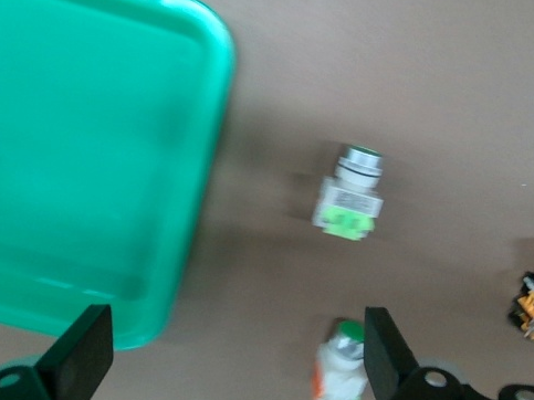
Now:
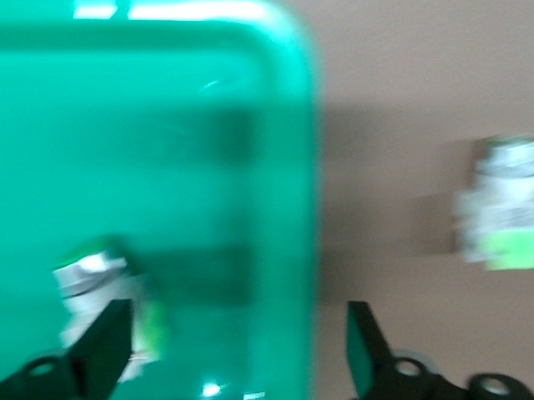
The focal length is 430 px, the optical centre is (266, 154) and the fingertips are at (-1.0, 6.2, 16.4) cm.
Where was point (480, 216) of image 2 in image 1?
[328, 195]
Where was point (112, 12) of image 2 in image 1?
out of view
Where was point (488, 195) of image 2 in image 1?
[336, 181]
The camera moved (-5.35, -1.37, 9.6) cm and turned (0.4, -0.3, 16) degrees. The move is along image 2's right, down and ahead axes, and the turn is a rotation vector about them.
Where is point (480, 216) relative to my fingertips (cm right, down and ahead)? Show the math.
Match in image 1: (328, 195)
Lens distortion: small
Corrected for the turn = (328, 195) rotated by (-0.4, 0.3, -16) degrees = (340, 179)
Shift in x = 340 − 480 = -140 px
Pixels from centre = 340 − 266 = 74 px
Depth = (focal length × move right − pixels from centre × move ahead) ÷ shift = (430 × (-5.35) − 74 × 9.6) ÷ (-140) = (-2300.5 − 710.4) ÷ (-140) = -3010.9 ÷ (-140) = 21.5 cm
Right of the camera = (x − centre x) × depth ÷ focal length = (480 − 266) × 21.5 ÷ 430 = 10.7 cm
Down from the camera = (y − centre y) × depth ÷ focal length = (216 − 154) × 21.5 ÷ 430 = 3.1 cm
From the fingertips = (right, down, depth) − fingertips = (10.7, 3.1, 21.5) − (-1.0, 6.2, 16.4) = (11.7, -3.1, 5.1) cm
Is that point where the fingertips would close? no
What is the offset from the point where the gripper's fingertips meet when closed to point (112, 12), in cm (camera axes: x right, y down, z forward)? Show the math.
Match in image 1: out of view, so can't triangulate
Estimated depth ≈ 18.0 cm
Right of the camera = (x − centre x) × depth ÷ focal length = (112 − 266) × 18.0 ÷ 430 = -6.4 cm
Down from the camera = (y − centre y) × depth ÷ focal length = (12 − 154) × 18.0 ÷ 430 = -5.9 cm
From the fingertips = (right, down, depth) − fingertips = (-6.4, -5.9, 18.0) − (-1.0, 6.2, 16.4) = (-5.4, -12.1, 1.6) cm
Is that point where the fingertips would close? no
